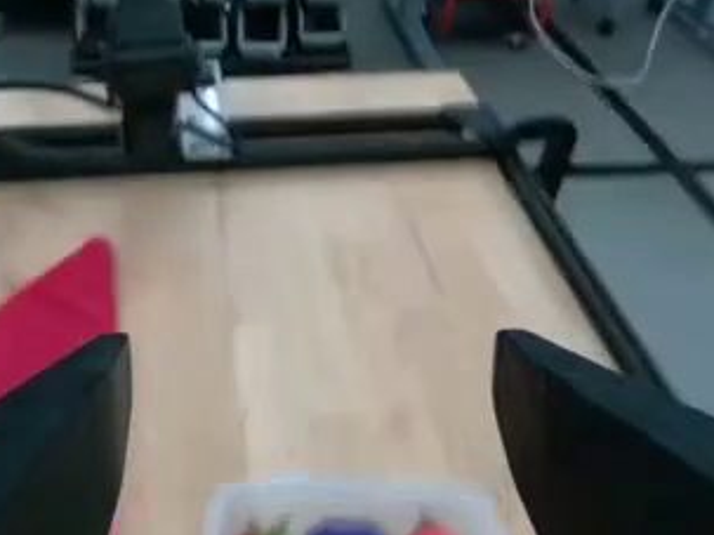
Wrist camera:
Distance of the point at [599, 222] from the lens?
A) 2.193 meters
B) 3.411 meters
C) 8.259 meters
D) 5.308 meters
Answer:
A
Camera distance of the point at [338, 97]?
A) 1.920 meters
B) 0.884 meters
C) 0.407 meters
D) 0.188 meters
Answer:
B
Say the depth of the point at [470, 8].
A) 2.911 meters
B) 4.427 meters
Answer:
A
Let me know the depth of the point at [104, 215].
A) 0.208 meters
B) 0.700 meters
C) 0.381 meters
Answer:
B
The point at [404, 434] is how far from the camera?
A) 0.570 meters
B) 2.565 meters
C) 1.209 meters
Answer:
A
